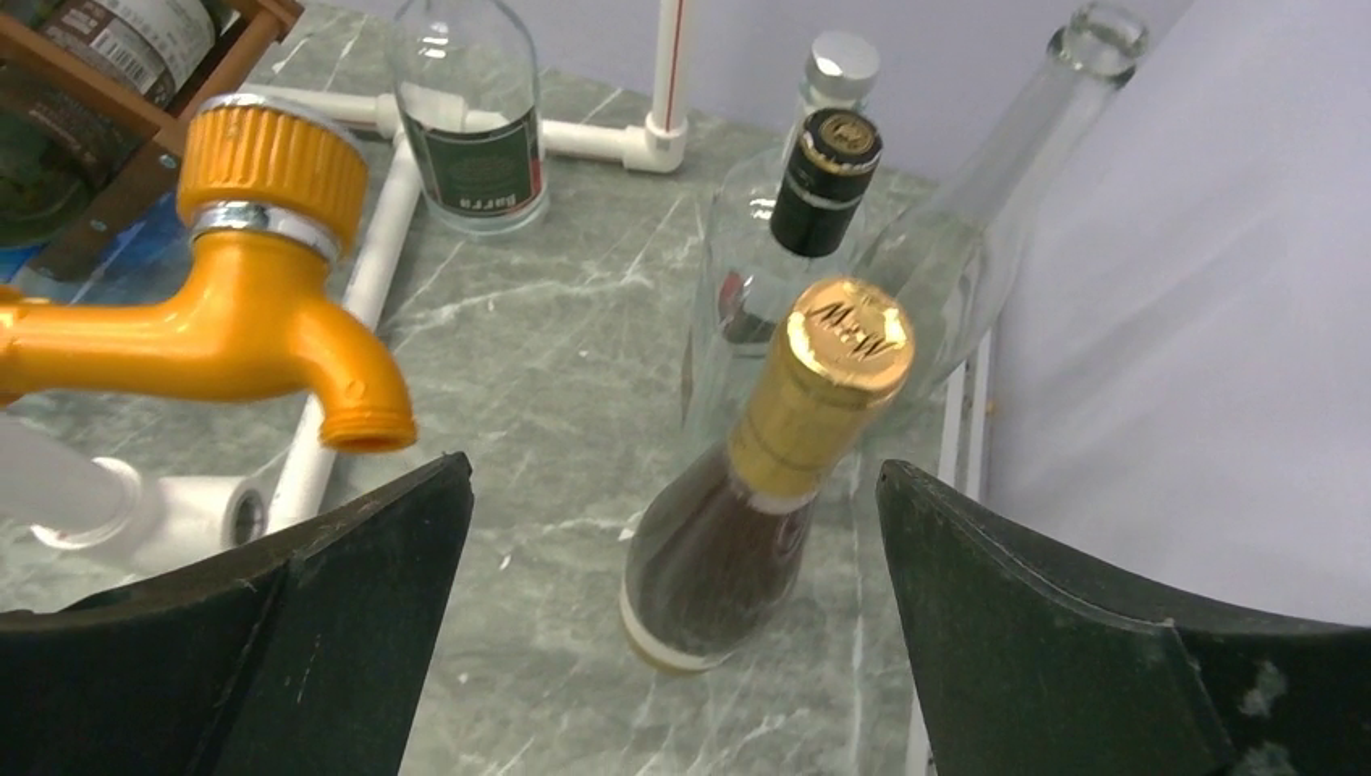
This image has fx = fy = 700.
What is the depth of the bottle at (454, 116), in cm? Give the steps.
Real size ~ 8.5 cm
Opposite edges: (402, 124), (537, 105)
Size in pixels = sqrt((537 - 402)**2 + (124 - 105)**2) = 136 px
Distance = focal length * real size / size in pixels = 700 * 8.5 / 136 = 43.8 cm
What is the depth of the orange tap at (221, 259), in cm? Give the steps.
Real size ~ 6.9 cm
Opposite edges: (203, 399), (244, 94)
Size in pixels = sqrt((244 - 203)**2 + (399 - 94)**2) = 308 px
Distance = focal length * real size / size in pixels = 700 * 6.9 / 308 = 15.7 cm
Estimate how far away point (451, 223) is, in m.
0.514
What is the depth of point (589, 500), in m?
0.451
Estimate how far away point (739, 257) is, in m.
0.294
